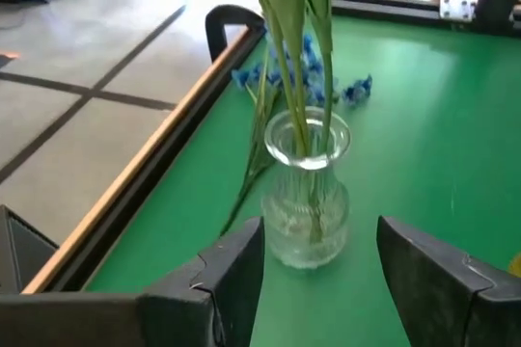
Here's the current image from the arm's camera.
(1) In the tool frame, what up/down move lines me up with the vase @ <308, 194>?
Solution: 25 millimetres down.
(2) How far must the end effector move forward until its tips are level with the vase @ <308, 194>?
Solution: About 91 millimetres.
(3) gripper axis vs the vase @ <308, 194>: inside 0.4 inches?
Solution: Nope.
